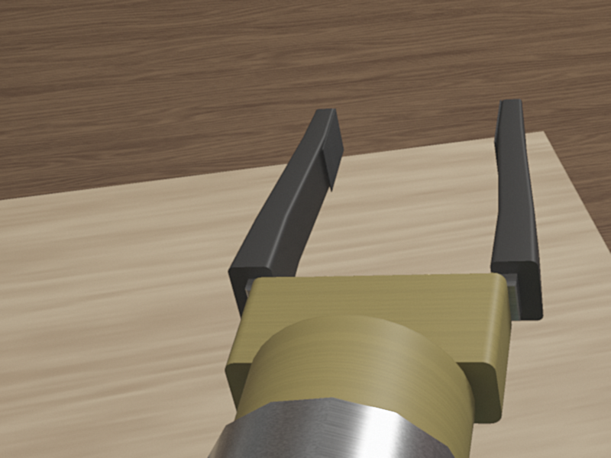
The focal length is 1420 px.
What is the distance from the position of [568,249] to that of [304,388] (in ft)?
1.70

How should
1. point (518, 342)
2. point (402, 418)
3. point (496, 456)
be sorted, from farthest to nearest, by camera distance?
point (518, 342) > point (496, 456) > point (402, 418)

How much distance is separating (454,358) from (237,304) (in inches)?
3.80

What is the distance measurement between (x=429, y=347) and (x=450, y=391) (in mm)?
14

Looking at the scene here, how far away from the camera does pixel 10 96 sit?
2.15 m

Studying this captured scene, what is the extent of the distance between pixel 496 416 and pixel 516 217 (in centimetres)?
7.5

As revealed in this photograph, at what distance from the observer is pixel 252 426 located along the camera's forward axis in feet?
1.28

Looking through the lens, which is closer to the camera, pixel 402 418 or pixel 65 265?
pixel 402 418

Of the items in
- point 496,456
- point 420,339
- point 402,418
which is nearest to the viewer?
point 402,418

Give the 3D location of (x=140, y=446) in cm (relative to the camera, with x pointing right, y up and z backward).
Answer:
(-8.7, -11.5, -75.2)

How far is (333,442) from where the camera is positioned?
376mm

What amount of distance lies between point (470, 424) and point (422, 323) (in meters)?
0.04

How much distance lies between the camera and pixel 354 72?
2.30 metres

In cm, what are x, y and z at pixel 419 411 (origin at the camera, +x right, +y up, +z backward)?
(3.2, -5.1, -39.9)

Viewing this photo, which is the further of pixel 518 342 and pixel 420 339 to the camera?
pixel 518 342

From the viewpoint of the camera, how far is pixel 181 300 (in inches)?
32.21

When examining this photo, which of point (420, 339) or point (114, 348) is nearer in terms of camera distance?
point (420, 339)

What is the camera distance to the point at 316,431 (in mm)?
379

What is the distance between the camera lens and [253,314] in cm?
46.4

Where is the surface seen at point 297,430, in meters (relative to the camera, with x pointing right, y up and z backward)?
(-0.002, -0.054, -0.382)

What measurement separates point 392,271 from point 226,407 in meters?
0.14

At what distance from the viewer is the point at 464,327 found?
1.445ft

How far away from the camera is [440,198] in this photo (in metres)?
0.90
